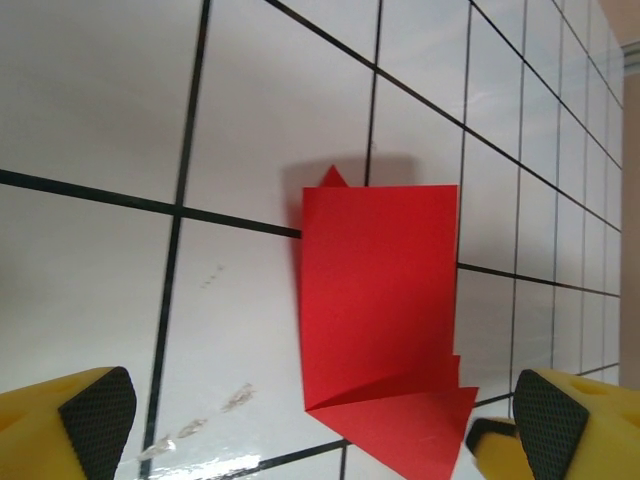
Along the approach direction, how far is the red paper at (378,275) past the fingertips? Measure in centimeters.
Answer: 9.7cm
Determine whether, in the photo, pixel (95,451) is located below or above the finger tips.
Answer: below
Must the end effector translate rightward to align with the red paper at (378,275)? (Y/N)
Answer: Y
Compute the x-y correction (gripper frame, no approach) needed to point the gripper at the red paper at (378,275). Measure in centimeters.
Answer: 2.7cm to the right and 2.8cm down
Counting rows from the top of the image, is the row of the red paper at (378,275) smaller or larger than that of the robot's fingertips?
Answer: smaller
